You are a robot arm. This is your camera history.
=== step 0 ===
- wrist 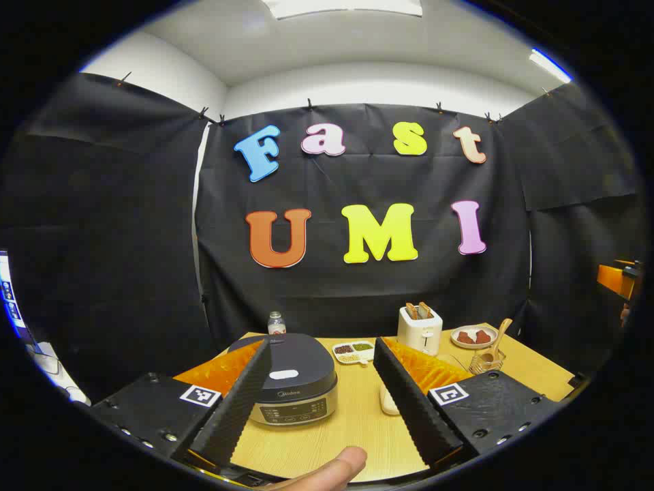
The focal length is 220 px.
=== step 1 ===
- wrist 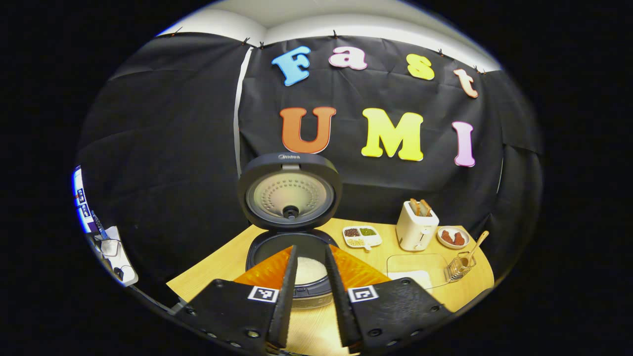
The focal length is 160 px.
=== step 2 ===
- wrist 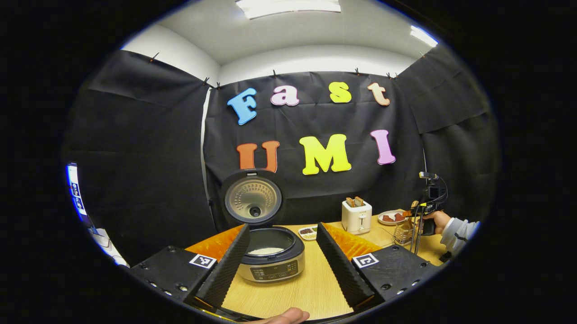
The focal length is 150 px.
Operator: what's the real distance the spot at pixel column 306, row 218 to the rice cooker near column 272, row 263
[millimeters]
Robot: 721 mm
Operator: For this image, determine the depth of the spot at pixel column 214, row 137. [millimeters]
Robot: 1055 mm
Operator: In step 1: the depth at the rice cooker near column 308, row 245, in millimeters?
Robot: 373 mm
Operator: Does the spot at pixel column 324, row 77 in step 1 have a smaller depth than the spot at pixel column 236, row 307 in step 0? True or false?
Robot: True
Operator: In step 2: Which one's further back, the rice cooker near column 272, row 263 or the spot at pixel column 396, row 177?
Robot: The spot at pixel column 396, row 177
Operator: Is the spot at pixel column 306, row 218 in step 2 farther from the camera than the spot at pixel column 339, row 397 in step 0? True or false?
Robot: True
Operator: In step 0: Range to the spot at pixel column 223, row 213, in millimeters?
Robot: 1036 mm
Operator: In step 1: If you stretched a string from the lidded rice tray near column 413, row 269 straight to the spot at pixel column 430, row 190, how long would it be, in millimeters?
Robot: 553 mm
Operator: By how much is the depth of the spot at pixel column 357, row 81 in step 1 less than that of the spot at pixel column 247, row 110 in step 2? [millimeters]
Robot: 362 mm
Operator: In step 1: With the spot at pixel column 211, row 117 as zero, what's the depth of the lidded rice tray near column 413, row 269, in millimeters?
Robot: -326 mm
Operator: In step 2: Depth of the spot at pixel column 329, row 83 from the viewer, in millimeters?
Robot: 1036 mm
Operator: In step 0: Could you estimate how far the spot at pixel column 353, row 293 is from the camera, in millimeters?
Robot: 972 mm
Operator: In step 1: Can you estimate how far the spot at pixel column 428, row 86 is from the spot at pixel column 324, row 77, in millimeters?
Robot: 654 mm
